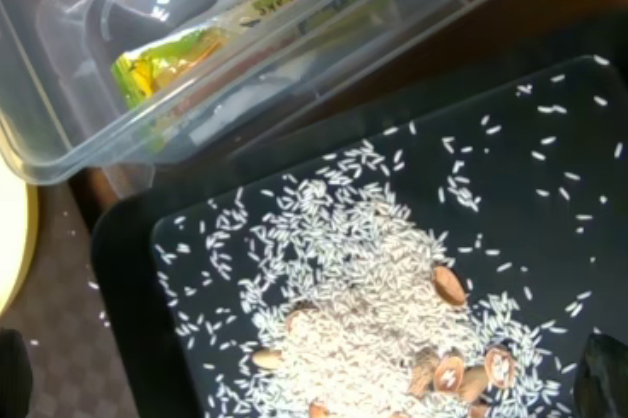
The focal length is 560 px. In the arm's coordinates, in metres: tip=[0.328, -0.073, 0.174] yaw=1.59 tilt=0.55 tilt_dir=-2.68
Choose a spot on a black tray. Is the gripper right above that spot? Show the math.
Black tray: pixel (625, 36)
Spot straight below the gripper: (391, 272)
Error right in the image ≈ 0.098 m
Error up in the image ≈ 0.100 m
Image right, in the arm's axes = (cos(yaw), sin(yaw)) = (cos(1.59), sin(1.59)) = (-0.019, 1.000)
Image up, in the arm's axes = (-sin(yaw), cos(yaw)) = (-1.000, -0.019)
Move = error right * image right + error up * image up = 0.098 * (-0.019, 1.000) + 0.100 * (-1.000, -0.019) = (-0.102, 0.096) m
New position = tip + move = (0.328, -0.073) + (-0.102, 0.096) = (0.226, 0.023) m
Distance to move = sqrt((-0.102)^2 + 0.096^2) = 0.140 m
Lined up (within 0.02 m)? 0.140 >= 0.02, so no
